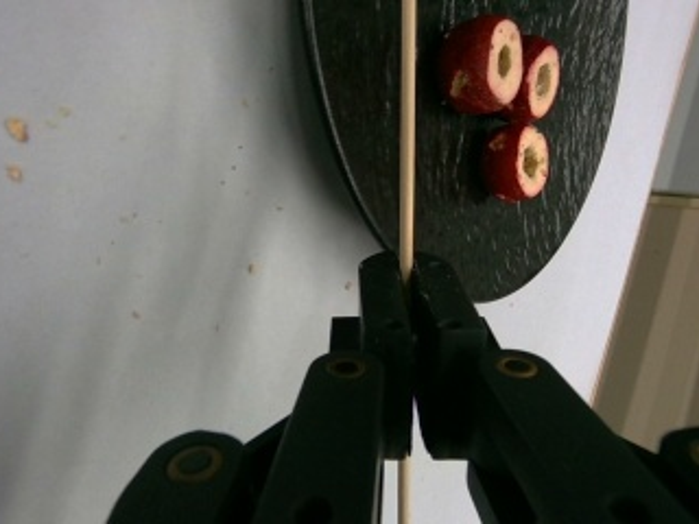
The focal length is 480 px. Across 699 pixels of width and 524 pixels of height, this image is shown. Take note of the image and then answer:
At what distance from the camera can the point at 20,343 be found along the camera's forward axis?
0.095 m

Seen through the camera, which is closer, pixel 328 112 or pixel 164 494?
pixel 164 494

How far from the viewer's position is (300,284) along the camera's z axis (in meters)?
0.144

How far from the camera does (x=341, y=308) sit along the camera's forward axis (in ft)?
0.518

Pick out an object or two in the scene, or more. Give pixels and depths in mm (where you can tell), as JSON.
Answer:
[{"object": "round black textured slate plate", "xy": [531, 239], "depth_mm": 206}, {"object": "thin pale wooden skewer", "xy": [407, 132]}]

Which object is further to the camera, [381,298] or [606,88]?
[606,88]

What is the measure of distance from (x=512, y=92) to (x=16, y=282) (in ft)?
0.487

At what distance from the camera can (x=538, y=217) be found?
210 millimetres

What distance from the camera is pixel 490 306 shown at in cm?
23.2

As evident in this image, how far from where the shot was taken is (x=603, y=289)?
359 mm

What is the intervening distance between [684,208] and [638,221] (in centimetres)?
121.7

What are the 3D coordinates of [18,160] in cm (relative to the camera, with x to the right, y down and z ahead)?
(-6.2, -1.9, 9.0)

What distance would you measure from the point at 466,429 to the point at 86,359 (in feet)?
0.269

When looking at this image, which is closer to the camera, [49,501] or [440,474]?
[49,501]

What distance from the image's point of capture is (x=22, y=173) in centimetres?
9.1

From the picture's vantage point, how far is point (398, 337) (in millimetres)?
78

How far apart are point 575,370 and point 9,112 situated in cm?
36.4

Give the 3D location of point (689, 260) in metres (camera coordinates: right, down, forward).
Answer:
(0.974, -0.003, 1.325)
